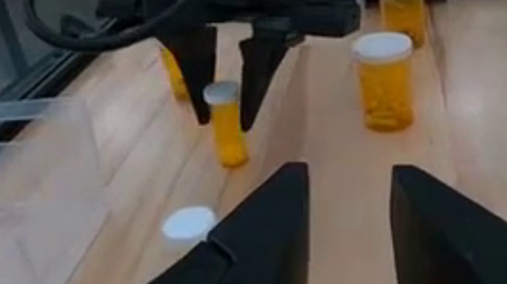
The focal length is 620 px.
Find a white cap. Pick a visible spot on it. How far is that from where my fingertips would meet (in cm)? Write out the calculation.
Where the fingertips would meet: pixel (361, 200), depth ≈ 11.0 cm
White cap: pixel (385, 46), depth ≈ 46.1 cm
Forward = object depth − fingertip depth = 46.1 − 11.0 = 35.1 cm
Right of the fingertips ≈ 5.1 cm
Down from the fingertips ≈ -5.3 cm
Straight-line distance = √(forward² + right² + down²) = √(35.1² + 5.1² + (-5.3)²) = 35.9 cm
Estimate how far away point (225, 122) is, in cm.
44.5
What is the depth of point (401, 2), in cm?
59.4
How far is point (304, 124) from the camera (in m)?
0.507
